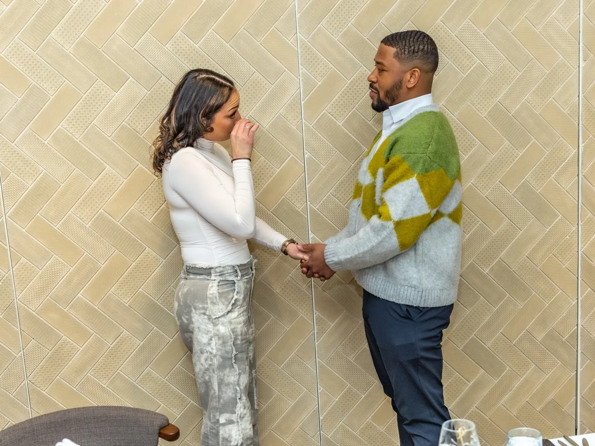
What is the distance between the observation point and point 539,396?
286 centimetres

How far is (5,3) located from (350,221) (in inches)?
62.9

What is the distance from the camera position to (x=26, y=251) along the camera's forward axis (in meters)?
2.57

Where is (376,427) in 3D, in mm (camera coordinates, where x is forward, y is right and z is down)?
(2843, 367, 947)

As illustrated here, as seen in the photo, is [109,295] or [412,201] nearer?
[412,201]

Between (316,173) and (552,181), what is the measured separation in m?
1.05

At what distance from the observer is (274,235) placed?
8.31 ft

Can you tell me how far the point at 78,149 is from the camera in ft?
8.32

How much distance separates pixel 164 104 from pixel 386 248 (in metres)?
1.12

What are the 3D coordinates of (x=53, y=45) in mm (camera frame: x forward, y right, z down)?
(2468, -968, -707)

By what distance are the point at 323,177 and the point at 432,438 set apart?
1135 mm

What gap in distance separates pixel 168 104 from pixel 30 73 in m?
0.56

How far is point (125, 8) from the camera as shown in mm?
2479

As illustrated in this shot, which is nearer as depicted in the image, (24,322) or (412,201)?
(412,201)

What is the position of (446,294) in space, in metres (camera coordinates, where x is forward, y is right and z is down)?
(2.21, 0.54, 0.26)

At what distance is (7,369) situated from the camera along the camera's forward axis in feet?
8.65

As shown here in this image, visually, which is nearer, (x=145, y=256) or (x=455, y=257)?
(x=455, y=257)

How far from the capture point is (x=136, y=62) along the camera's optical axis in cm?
251

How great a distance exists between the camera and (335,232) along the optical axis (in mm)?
2687

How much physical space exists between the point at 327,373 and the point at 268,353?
0.92 ft

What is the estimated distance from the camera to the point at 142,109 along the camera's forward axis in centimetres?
254
